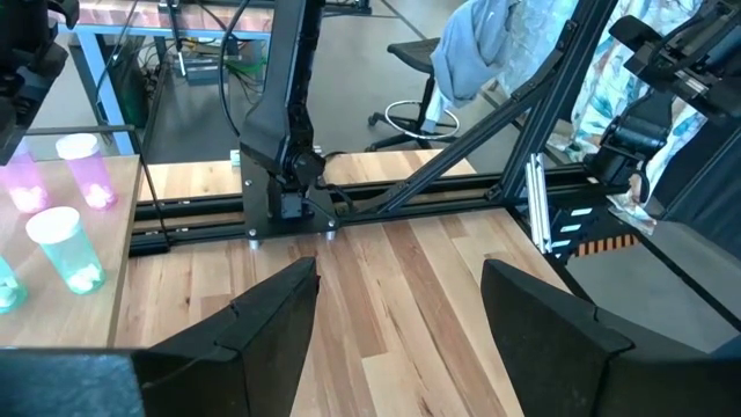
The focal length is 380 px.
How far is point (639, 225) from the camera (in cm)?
210.9
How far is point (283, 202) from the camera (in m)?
0.50
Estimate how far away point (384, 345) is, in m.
0.43
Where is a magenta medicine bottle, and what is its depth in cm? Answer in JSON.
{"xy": [78, 148], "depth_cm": 29.6}
